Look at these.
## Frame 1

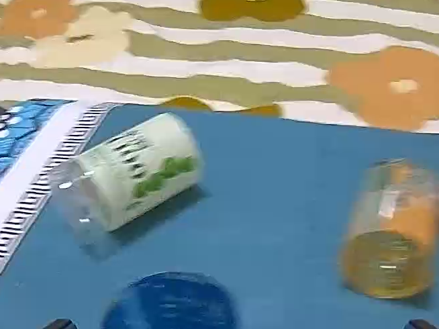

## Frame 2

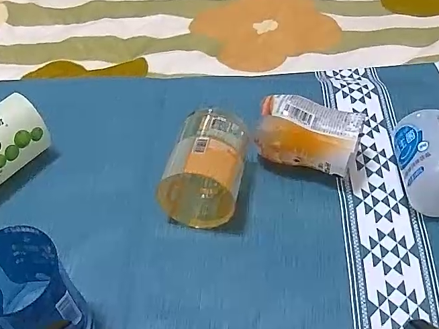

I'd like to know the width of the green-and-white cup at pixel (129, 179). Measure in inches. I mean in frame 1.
2.4 inches
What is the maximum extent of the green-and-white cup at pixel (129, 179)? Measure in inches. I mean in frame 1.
4.2 inches
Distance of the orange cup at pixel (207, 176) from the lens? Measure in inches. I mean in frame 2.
13.9 inches
